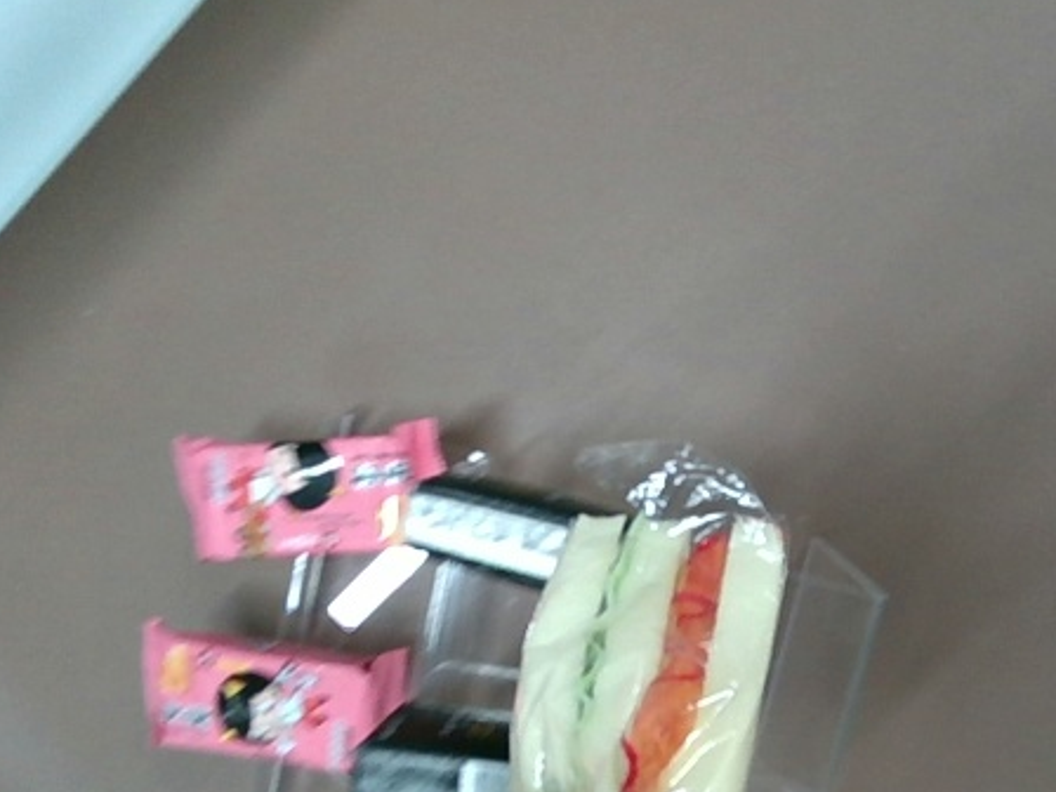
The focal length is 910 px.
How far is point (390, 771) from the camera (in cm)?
31.4
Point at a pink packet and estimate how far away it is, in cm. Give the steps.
Position in the image: (260, 498)
Endpoints: (307, 442), (315, 553)
Apparent span = sqrt((315 - 307)^2 + (553 - 442)^2) = 111 px
Actual span: about 4.7 cm
Depth = focal length * actual span / apparent span = 910 * 4.7 / 111 = 38.5 cm
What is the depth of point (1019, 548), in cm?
43.3
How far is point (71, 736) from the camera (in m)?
0.475
